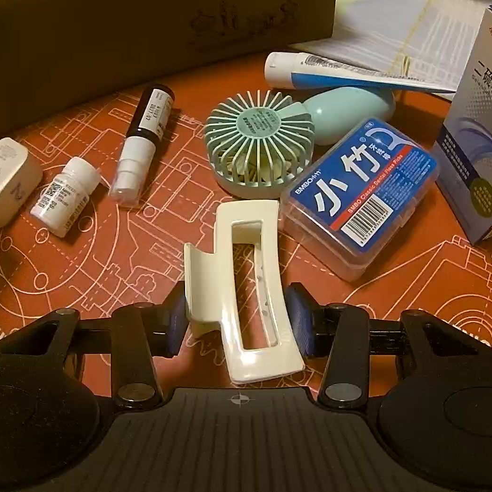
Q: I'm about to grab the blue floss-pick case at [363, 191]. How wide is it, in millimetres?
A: roughly 55 millimetres
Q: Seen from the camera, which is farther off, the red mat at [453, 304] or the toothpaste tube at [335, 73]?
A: the toothpaste tube
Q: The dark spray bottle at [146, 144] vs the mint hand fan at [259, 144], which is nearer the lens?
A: the mint hand fan
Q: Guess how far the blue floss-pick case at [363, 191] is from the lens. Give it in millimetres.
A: roughly 168 millimetres
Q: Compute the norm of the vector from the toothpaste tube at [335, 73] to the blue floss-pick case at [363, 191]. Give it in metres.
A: roughly 0.090 metres
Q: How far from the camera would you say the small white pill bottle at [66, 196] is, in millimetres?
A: roughly 196 millimetres
